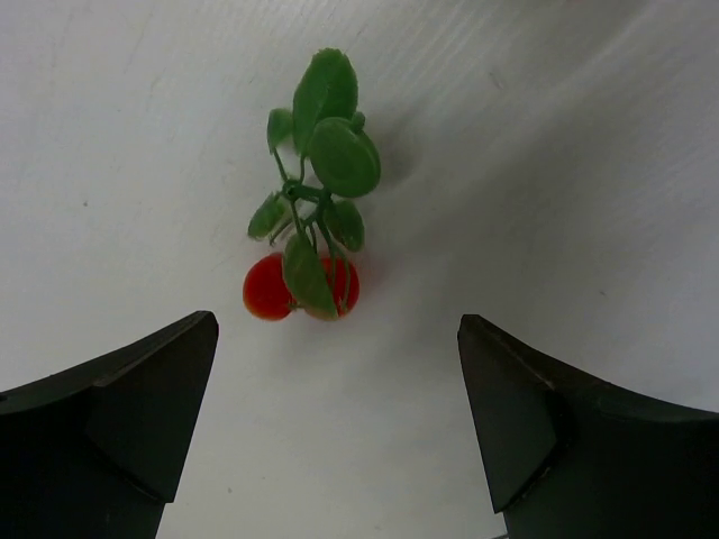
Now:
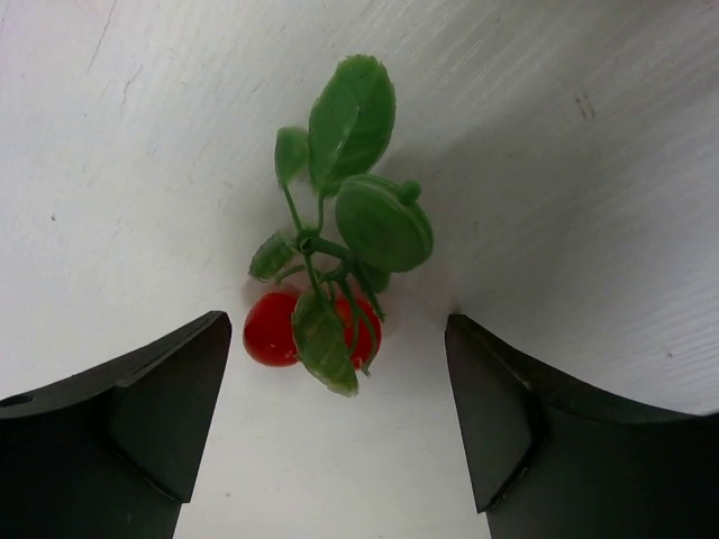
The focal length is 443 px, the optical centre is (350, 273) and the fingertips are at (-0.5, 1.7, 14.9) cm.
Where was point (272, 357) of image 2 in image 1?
[269, 312]
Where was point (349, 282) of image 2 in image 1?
[326, 219]
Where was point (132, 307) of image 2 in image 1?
[147, 285]
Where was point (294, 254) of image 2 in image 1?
[284, 208]
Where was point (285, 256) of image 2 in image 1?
[277, 214]
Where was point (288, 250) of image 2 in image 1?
[279, 207]
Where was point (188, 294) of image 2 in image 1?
[196, 268]
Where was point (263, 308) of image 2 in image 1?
[260, 267]
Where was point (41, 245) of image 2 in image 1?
[72, 231]
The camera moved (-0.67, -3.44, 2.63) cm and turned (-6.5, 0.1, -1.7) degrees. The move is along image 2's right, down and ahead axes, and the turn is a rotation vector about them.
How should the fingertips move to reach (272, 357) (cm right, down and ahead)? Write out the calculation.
Match in image 1: (269, 312)
Lens distortion: small
With the camera's turn undone = (269, 312) rotated by (6.5, -0.1, 1.7) degrees = (268, 259)
Disparity in y = 259 - 357 = -98 px
Pixels from centre = 259 - 273 = -14 px
Depth = (focal length * move down - pixels from centre * move ahead) / disparity = (443 * (-3.44) - (-14) * 2.63) / (-98) = (-1523.92 - (-36.82)) / (-98) = -1487.1 / (-98) = 15.2 cm
Right of the camera = (x - centre x) * depth / focal length = (272 - 350) * 15.2 / 443 = -2.7 cm
Down from the camera = (y - centre y) * depth / focal length = (357 - 273) * 15.2 / 443 = 2.9 cm
Offset = (right, down, depth) - fingertips = (-2.7, 2.9, 15.2) - (-0.5, 1.7, 14.9) = (-2.2, 1.2, 0.3) cm
Between the fingers? maybe
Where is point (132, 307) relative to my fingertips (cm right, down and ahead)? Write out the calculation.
Match in image 1: (147, 285)
Lens distortion: small
With the camera's turn undone = (147, 285) rotated by (6.5, -0.1, 1.7) degrees = (146, 229)
Disparity in y = 229 - 307 = -78 px
Pixels from centre = 229 - 273 = -44 px
Depth = (focal length * move down - pixels from centre * move ahead) / disparity = (443 * (-3.44) - (-44) * 2.63) / (-78) = (-1523.92 - (-115.72)) / (-78) = -1408.2 / (-78) = 18.1 cm
Right of the camera = (x - centre x) * depth / focal length = (132 - 350) * 18.1 / 443 = -8.9 cm
Down from the camera = (y - centre y) * depth / focal length = (307 - 273) * 18.1 / 443 = 1.4 cm
Offset = (right, down, depth) - fingertips = (-8.9, 1.4, 18.1) - (-0.5, 1.7, 14.9) = (-8.4, -0.3, 3.2) cm
Between the fingers? no
